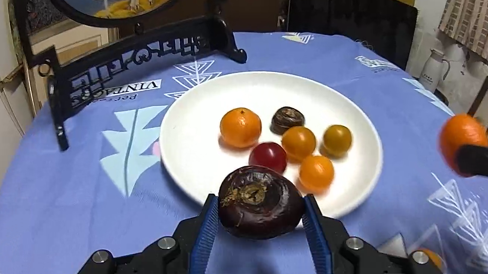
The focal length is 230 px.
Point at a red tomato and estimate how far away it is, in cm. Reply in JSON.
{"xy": [270, 155], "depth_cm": 21.3}
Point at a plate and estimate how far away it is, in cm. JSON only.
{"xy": [196, 159], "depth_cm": 24.0}
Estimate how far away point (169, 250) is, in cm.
7.1
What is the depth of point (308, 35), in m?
0.636
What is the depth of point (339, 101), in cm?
31.5
